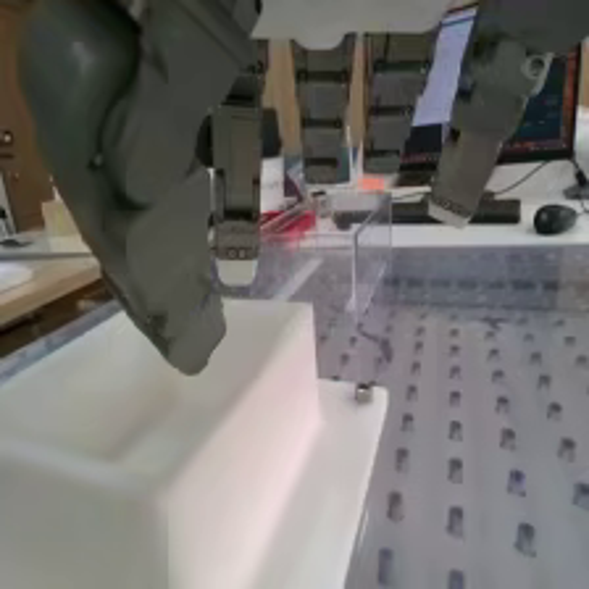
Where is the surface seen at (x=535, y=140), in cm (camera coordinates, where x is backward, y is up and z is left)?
(-90.8, 29.2, -60.2)

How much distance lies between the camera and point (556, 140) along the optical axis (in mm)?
886

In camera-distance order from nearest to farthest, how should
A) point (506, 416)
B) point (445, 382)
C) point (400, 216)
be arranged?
1. point (506, 416)
2. point (445, 382)
3. point (400, 216)

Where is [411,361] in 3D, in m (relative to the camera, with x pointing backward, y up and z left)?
(-0.248, -0.035, -0.078)

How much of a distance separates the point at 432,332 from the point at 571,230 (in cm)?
61.1

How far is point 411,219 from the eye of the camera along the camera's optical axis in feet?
2.943

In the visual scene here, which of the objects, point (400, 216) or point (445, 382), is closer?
point (445, 382)

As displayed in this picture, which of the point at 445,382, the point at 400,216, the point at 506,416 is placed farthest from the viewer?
the point at 400,216

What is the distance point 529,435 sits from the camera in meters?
0.179

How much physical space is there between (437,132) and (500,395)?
95.0 centimetres

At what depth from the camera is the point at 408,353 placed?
257mm

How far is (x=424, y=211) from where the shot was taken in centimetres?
91.3

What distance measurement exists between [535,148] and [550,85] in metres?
0.114

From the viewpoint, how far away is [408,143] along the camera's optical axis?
1068 millimetres

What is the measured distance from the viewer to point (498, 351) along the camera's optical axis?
0.245 meters

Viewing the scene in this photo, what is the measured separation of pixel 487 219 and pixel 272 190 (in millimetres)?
812

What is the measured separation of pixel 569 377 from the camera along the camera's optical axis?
0.703 ft

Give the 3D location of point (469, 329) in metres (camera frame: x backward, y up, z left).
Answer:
(-0.274, -0.021, -0.131)

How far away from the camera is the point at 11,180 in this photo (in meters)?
2.292

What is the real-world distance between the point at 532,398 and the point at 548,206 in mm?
648

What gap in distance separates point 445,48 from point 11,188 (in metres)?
2.592
